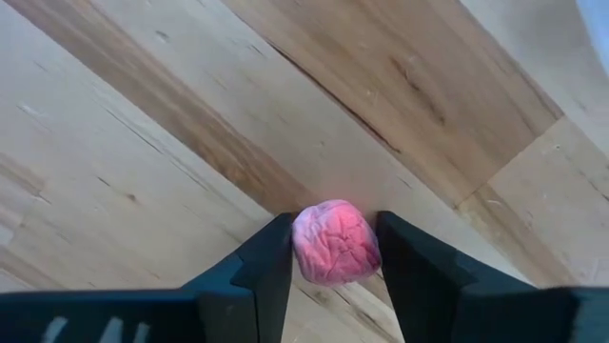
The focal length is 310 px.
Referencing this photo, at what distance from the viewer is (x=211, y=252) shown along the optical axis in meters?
0.110

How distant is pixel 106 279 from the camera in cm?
11.7

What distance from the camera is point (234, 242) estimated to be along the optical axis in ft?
0.354

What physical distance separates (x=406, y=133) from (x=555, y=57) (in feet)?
0.142

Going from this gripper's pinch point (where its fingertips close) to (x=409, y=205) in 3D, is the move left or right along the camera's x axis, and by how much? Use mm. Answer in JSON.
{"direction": "right", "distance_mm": 22}

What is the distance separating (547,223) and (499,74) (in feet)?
0.169

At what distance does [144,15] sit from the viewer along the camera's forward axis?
8.6 centimetres

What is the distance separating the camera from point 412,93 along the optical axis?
8.8 cm

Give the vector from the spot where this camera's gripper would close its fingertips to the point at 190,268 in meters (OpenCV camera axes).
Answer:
(-0.053, 0.016, 0.003)

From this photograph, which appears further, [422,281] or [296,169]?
[296,169]

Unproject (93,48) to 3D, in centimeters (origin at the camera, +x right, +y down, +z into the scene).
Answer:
(-6.2, -3.7, 8.9)

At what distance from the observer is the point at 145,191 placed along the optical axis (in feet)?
0.340

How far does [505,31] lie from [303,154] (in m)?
0.065

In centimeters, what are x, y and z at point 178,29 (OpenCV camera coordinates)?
(-3.6, -4.1, 8.6)

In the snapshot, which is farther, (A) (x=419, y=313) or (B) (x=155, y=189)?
(B) (x=155, y=189)

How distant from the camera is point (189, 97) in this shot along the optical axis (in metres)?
0.092

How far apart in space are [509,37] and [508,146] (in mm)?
30

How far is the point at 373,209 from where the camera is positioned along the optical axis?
3.96 inches

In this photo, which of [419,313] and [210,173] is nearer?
[419,313]

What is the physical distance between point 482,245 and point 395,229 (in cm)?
3.7

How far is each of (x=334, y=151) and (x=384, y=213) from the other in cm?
2.7

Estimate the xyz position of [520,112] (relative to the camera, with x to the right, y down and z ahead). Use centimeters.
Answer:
(6.1, -1.8, 8.8)

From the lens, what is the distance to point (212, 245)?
10.9 cm

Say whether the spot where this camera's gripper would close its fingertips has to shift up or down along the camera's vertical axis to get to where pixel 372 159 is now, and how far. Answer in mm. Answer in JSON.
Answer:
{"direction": "up", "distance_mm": 23}

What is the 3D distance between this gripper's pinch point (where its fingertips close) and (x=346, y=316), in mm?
36
